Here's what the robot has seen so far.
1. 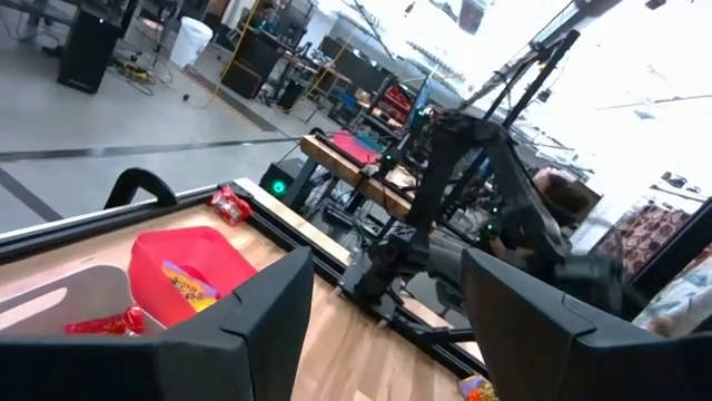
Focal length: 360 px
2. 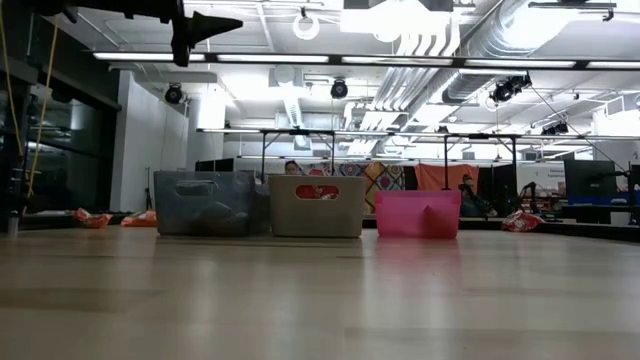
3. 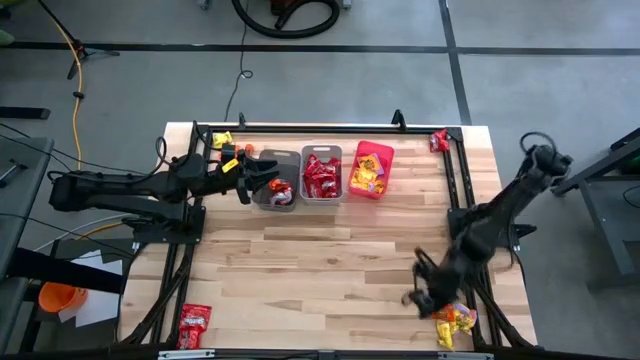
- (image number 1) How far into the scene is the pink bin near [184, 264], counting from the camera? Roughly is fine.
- 52 cm.
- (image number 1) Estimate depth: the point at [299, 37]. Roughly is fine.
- 492 cm.
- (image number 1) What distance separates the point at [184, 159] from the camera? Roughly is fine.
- 274 cm.
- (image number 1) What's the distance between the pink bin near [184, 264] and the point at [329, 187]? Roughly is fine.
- 243 cm.
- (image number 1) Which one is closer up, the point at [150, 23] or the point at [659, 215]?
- The point at [659, 215].
